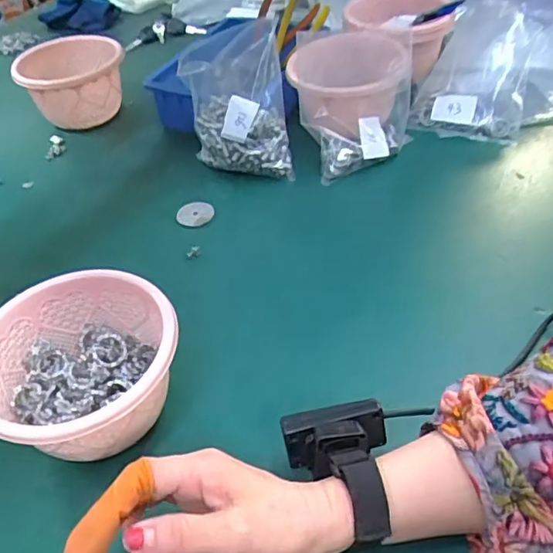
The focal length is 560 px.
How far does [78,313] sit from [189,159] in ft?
1.07

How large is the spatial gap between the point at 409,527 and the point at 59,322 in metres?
0.32

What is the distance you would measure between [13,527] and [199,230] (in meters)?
0.34

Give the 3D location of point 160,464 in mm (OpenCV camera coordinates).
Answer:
(-64, 103, 307)

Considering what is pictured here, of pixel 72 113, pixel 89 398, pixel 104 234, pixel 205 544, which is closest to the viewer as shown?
pixel 205 544

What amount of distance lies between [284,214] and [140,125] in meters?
0.30

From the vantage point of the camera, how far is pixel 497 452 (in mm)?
328

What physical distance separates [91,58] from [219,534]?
74.9cm

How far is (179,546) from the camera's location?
281 mm

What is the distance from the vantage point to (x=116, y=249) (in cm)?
62.3

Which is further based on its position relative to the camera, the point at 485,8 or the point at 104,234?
the point at 485,8

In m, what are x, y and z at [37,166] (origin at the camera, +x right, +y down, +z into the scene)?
(-0.323, -0.149, 0.757)

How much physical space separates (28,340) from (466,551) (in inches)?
14.23

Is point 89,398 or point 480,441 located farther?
point 89,398

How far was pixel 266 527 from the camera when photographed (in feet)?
0.96

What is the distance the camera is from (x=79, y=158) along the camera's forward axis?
0.76 m

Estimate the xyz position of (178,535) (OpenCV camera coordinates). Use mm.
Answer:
(-49, 130, 281)

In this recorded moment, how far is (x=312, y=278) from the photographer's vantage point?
64.6 centimetres

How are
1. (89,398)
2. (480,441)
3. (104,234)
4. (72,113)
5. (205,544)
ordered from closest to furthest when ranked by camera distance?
(205,544), (480,441), (89,398), (104,234), (72,113)

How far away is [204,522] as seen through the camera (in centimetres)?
28.5

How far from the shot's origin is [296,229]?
2.136 ft

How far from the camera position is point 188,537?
281 millimetres

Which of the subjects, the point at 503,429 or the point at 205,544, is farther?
the point at 503,429
